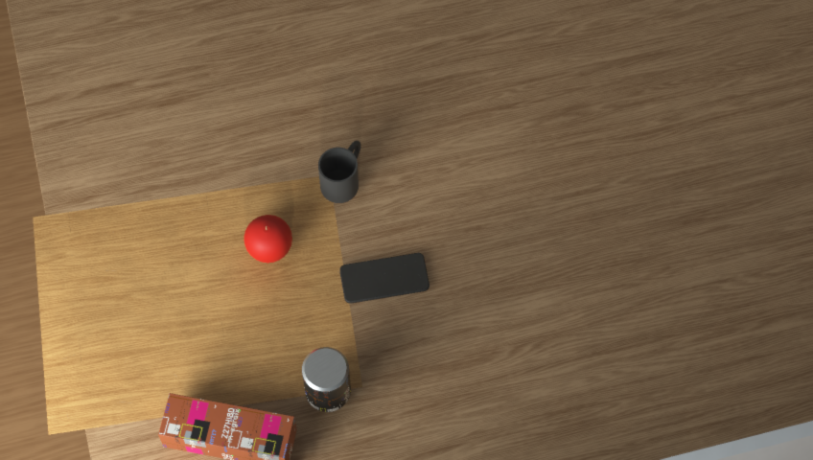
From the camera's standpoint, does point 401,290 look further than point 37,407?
No

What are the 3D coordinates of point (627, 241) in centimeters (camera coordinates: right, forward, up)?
(37.5, 274.2, -1.9)

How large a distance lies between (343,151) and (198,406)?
50.1cm

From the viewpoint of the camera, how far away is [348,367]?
253.2 cm

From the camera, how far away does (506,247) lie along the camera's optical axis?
2736 mm

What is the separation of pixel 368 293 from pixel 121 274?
0.418 m

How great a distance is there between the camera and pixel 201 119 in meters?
2.837

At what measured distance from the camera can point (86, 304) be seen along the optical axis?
2690 millimetres

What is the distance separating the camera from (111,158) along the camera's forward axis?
2804mm

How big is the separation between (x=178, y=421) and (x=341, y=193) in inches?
18.98

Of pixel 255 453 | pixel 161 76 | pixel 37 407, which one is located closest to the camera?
pixel 255 453

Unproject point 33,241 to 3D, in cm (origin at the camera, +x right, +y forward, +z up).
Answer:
(-85.8, 370.8, -2.8)

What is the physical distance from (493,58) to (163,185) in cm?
62.8

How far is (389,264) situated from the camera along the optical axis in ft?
8.899

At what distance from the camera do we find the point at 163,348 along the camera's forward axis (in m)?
2.658

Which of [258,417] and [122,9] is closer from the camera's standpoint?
[258,417]

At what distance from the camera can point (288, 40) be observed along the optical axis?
9.529 feet
